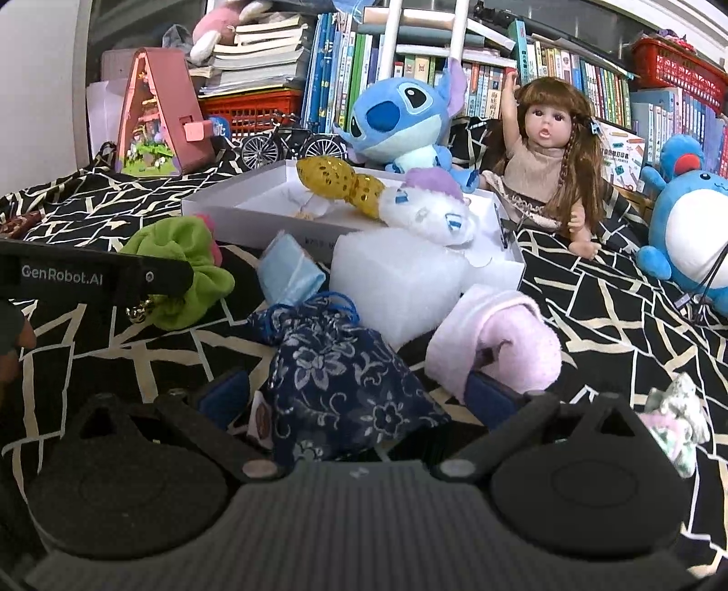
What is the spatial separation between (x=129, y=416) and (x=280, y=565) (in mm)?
58

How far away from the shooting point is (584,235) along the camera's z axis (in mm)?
360

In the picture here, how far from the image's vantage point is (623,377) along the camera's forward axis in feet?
0.575

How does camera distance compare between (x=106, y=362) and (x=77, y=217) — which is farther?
(x=77, y=217)

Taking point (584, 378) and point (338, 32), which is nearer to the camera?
point (584, 378)

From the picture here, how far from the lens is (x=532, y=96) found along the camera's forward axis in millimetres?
342

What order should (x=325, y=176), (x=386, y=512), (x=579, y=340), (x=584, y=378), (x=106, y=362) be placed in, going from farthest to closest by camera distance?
(x=325, y=176)
(x=579, y=340)
(x=584, y=378)
(x=106, y=362)
(x=386, y=512)

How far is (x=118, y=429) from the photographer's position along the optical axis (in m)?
0.060

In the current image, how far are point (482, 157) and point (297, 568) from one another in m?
0.555

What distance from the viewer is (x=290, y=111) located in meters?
0.520

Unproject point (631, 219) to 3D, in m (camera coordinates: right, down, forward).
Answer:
(0.422, -0.109, 0.394)

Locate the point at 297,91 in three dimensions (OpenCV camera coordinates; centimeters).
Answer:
(-10.7, -34.2, 50.8)

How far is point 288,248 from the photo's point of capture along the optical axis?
224 millimetres

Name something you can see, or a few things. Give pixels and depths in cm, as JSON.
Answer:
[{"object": "white foam block", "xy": [391, 287], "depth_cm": 17.1}, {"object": "light blue mask", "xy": [289, 273], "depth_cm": 20.2}, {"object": "pink cloth", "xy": [496, 341], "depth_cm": 13.9}, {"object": "dark blue floral pouch", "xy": [337, 387], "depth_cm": 12.6}]

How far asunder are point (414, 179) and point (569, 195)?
232 millimetres

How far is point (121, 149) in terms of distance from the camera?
0.483 m

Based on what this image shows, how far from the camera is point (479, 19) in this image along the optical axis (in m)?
0.450

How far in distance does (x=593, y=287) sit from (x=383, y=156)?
1.041 feet
